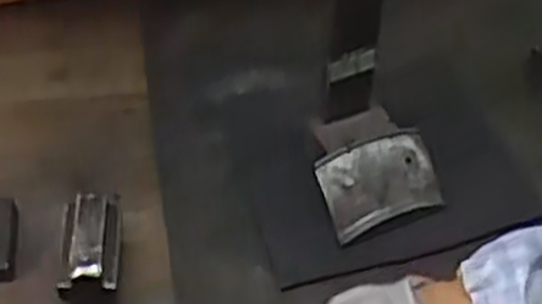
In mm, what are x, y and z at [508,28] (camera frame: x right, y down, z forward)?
(220, -114, 851)

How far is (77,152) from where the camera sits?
2.370ft

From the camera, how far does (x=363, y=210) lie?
0.659 meters

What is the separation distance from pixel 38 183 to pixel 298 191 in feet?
0.646

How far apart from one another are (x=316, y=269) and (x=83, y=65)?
28.3 cm

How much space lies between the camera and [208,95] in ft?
2.426

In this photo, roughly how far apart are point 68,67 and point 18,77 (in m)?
0.044

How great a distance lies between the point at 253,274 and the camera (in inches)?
25.43

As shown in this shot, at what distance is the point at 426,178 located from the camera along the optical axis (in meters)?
0.676

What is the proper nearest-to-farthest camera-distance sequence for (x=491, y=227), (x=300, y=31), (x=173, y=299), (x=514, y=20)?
(x=173, y=299) → (x=491, y=227) → (x=300, y=31) → (x=514, y=20)

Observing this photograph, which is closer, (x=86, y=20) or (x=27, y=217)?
(x=27, y=217)

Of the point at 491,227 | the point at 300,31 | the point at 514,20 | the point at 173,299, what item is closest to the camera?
the point at 173,299

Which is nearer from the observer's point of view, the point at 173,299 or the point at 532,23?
the point at 173,299

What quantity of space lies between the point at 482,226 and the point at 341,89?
0.487ft

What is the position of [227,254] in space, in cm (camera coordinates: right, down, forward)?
(-3.1, 7.2, 64.8)

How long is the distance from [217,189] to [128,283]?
0.096 meters

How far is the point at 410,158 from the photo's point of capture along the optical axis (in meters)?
0.670

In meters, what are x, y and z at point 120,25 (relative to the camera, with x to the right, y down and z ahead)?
(-0.136, -0.114, 0.816)

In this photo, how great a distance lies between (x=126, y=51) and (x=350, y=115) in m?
0.210

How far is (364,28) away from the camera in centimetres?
63.1

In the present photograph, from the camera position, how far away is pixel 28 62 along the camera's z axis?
0.817 m

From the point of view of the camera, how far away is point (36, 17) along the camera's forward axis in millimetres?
820

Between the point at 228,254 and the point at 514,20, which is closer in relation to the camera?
the point at 228,254
